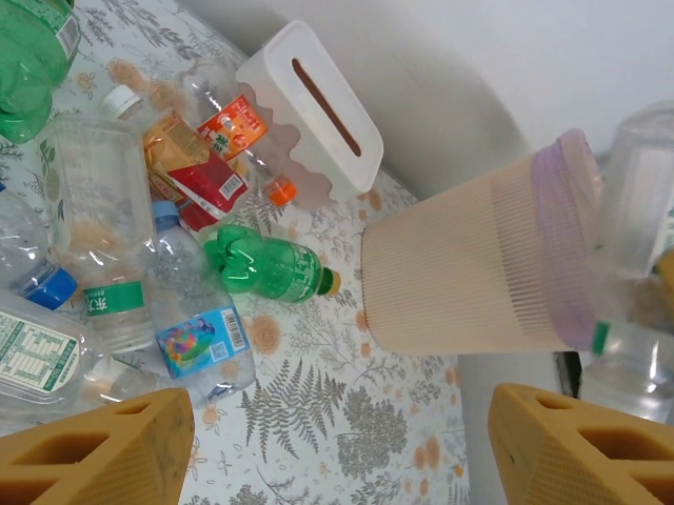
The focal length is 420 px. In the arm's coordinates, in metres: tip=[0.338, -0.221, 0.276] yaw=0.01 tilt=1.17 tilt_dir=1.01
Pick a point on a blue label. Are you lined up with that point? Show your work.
Blue label: at (204, 341)
Where the gripper would land if lowered straight down: left of the image
Offset right in the image ≈ 0.093 m
Offset up in the image ≈ 0.064 m
Image right, in the arm's axes = (cos(yaw), sin(yaw)) = (cos(0.01), sin(0.01)) = (1.000, 0.010)
Image up, in the arm's axes = (-sin(yaw), cos(yaw)) = (-0.010, 1.000)
Move = offset right * image right + offset up * image up = 0.093 * (1.000, 0.010) + 0.064 * (-0.010, 1.000) = (0.092, 0.065) m
Target = tip + move = (0.338, -0.221) + (0.092, 0.065) = (0.430, -0.156) m
Length of the move = sqrt(0.092^2 + 0.065^2) = 0.113 m
Lined up (within 0.02 m)? 0.113 >= 0.02, so no
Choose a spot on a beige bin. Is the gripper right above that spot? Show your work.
Beige bin: at (476, 270)
Where the gripper would land if lowered straight down: left of the image
Offset right in the image ≈ 0.362 m
Offset up in the image ≈ 0.173 m
Image right, in the arm's axes = (cos(yaw), sin(yaw)) = (cos(0.01), sin(0.01)) = (1.000, 0.010)
Image up, in the arm's axes = (-sin(yaw), cos(yaw)) = (-0.010, 1.000)
Move = offset right * image right + offset up * image up = 0.362 * (1.000, 0.010) + 0.173 * (-0.010, 1.000) = (0.360, 0.177) m
Target = tip + move = (0.338, -0.221) + (0.360, 0.177) = (0.698, -0.044) m
Length of the move = sqrt(0.360^2 + 0.177^2) = 0.401 m
Lined up (within 0.02 m)? 0.401 >= 0.02, so no
